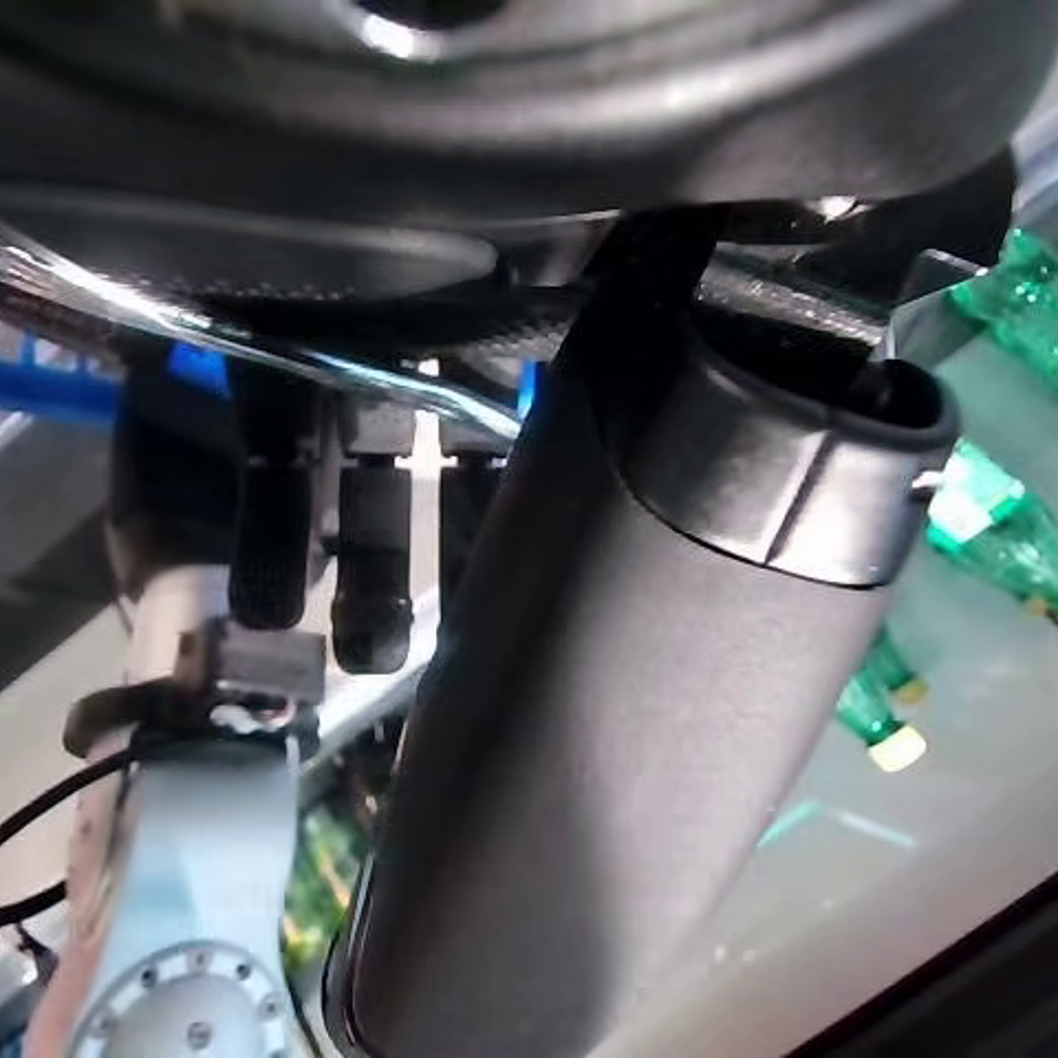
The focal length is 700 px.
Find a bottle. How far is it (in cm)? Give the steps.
Location: (990, 523)
Endpoints: (994, 583), (1050, 513)
Size in the image = √((1050 - 994)² + (583 - 513)²) = 90 px
True size ≈ 5.6 cm
Distance = focal length × true size / size in the image = 700 × 5.6 / 90 = 43.6 cm
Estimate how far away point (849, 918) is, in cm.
61.8
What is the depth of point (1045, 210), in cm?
47.6
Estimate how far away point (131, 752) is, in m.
0.207
